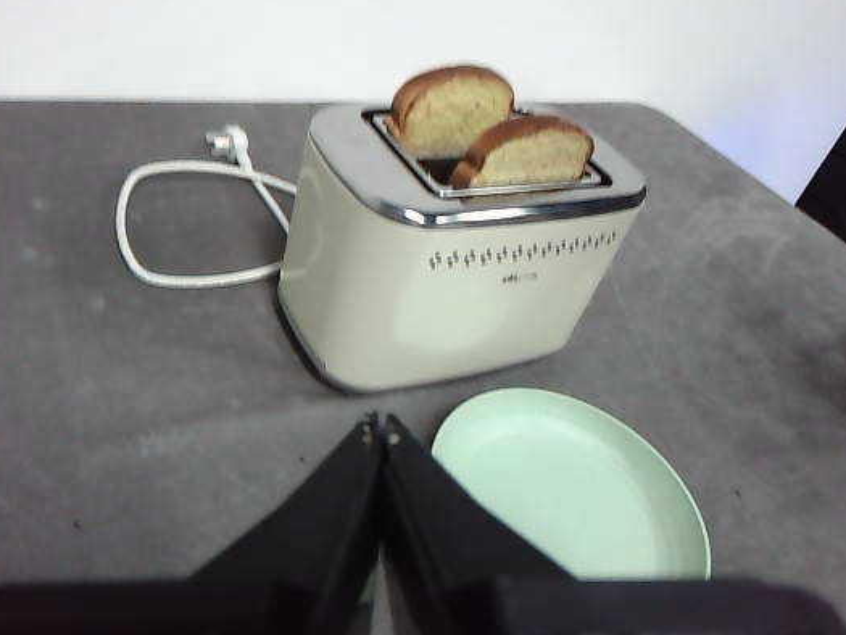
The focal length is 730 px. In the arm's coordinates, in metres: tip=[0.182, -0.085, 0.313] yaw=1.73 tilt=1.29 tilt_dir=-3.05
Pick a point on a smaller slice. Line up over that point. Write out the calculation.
Smaller slice: at (450, 108)
Spot straight below the gripper: below the picture
Gap right in the picture: about 0.074 m
Gap up in the picture: about 0.412 m
Picture right, in the arm's axes = (cos(yaw), sin(yaw)) = (cos(1.73), sin(1.73)) = (-0.159, 0.987)
Picture up, in the arm's axes = (-sin(yaw), cos(yaw)) = (-0.987, -0.159)
Move = gap right * picture right + gap up * picture up = 0.074 * (-0.159, 0.987) + 0.412 * (-0.987, -0.159) = (-0.418, 0.008) m
New position = tip + move = (0.182, -0.085) + (-0.418, 0.008) = (-0.236, -0.077) m
Length of the move = sqrt((-0.418)^2 + 0.008^2) = 0.418 m
Lined up already (within 0.02 m)? 0.418 >= 0.02, so no
